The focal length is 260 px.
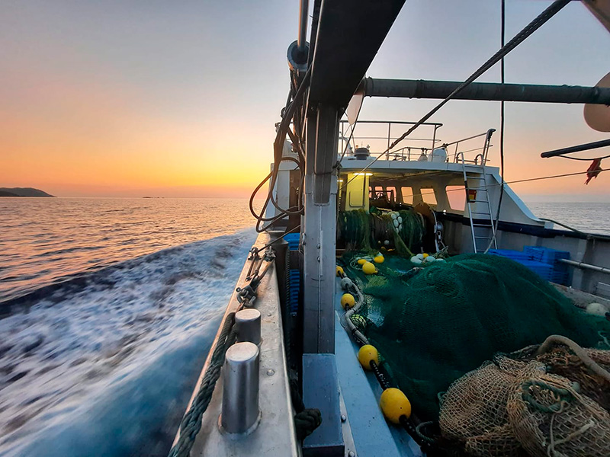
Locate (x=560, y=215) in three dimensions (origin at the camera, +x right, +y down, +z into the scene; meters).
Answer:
(34.68, -1.81, 35.12)

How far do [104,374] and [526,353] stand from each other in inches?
170

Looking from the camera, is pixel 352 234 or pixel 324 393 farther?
pixel 352 234

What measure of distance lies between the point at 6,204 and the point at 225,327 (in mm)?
56143

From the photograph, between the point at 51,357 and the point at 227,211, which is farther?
the point at 227,211

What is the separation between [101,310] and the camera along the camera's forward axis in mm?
4711

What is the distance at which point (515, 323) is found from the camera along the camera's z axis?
2.33 metres

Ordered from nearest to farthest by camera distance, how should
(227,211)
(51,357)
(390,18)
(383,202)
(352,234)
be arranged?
(390,18), (51,357), (352,234), (383,202), (227,211)

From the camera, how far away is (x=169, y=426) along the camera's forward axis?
7.04ft

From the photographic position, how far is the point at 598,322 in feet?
8.68

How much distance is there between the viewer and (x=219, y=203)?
6525 cm

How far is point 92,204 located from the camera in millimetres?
41656

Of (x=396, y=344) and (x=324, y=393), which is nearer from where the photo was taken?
(x=324, y=393)

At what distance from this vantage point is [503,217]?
6.44m

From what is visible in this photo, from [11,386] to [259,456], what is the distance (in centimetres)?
399

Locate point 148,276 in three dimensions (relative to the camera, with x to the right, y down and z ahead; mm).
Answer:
(-4021, 1223, 6648)

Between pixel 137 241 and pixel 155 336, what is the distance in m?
7.95

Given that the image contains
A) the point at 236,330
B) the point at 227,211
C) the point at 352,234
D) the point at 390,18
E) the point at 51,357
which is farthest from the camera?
the point at 227,211

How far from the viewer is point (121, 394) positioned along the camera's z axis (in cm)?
256

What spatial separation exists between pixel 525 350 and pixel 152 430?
303 cm

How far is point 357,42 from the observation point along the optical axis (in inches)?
38.4

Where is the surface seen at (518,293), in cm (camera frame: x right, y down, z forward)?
(213, 65, 258)

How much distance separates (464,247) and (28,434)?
8270 mm
